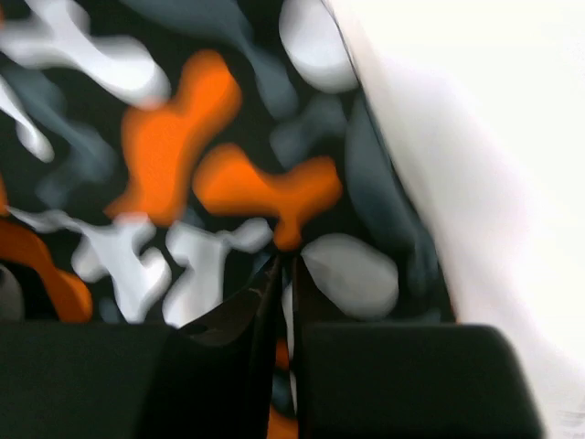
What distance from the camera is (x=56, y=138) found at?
0.415 ft

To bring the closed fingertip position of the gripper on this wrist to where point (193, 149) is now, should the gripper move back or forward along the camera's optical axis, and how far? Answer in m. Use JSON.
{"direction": "back", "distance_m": 0.020}

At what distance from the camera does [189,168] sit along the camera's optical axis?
131 millimetres

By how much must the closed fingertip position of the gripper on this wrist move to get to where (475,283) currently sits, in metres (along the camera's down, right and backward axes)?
(0.010, 0.083, -0.008)

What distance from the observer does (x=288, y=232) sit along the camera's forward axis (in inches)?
5.44

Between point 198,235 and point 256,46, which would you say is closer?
point 256,46

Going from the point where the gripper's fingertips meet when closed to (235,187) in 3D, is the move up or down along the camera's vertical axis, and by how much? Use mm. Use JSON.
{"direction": "up", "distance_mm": 30}

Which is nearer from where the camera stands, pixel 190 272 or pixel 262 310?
pixel 262 310

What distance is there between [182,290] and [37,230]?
6.0 centimetres

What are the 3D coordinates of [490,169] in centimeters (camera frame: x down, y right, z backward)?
(-1.9, 7.5, -14.1)

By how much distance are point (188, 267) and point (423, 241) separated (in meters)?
0.094

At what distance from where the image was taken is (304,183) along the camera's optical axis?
0.132m

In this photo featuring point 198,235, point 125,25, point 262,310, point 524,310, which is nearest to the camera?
point 262,310

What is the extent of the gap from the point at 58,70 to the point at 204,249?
0.261 ft

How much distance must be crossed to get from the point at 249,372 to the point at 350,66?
106 mm

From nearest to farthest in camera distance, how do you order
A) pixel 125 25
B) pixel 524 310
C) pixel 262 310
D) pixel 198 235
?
pixel 262 310, pixel 125 25, pixel 198 235, pixel 524 310

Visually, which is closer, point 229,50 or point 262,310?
point 262,310

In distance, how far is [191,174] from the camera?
131 mm

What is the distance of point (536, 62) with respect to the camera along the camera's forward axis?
0.128 m

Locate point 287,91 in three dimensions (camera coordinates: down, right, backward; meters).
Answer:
(-0.044, -0.005, -0.124)

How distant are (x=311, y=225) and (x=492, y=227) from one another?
0.251 feet

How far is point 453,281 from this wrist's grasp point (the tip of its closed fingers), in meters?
0.073

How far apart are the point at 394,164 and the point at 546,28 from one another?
0.069 metres

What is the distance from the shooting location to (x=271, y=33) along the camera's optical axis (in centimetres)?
11.8

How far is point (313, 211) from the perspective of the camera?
0.447 feet

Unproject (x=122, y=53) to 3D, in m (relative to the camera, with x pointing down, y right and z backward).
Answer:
(-0.055, -0.060, -0.120)

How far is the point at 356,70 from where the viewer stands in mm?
127
